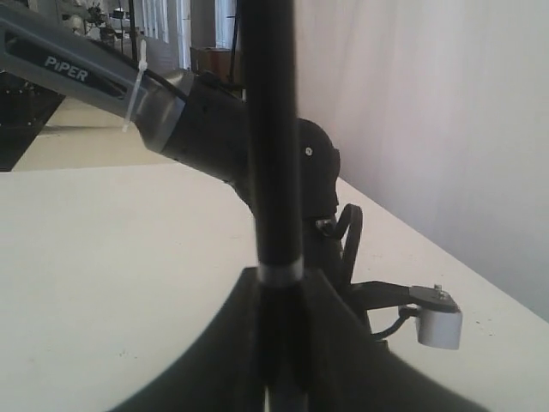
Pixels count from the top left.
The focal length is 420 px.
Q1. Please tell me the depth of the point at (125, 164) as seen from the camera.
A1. It's roughly 101.7 cm from the lens.

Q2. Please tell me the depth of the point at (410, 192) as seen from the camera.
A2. It's roughly 91.2 cm from the lens.

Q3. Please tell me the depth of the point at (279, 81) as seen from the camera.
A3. It's roughly 7.5 cm from the lens.

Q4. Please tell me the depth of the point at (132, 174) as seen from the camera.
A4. It's roughly 93.2 cm from the lens.

